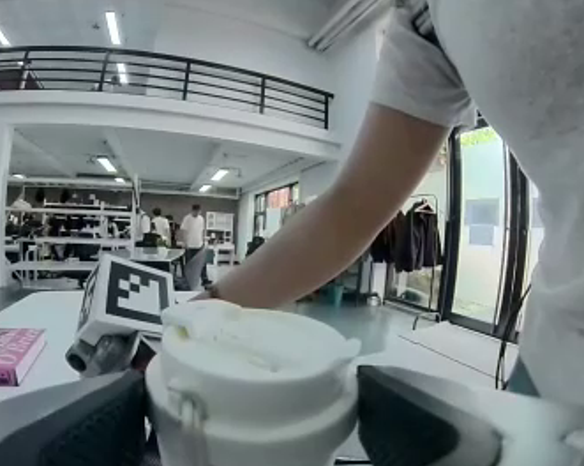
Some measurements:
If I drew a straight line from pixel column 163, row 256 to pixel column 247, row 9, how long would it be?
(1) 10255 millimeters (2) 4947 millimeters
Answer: 2
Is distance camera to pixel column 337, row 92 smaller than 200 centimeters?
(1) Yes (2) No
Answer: 2
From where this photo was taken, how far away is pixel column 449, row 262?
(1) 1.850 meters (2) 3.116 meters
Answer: 2
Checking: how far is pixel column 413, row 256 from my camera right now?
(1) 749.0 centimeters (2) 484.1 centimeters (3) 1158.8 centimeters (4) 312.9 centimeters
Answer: 4
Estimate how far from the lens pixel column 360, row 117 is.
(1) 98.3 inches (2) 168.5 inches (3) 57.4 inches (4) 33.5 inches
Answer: 2
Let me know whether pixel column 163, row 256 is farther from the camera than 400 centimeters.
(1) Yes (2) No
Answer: 2
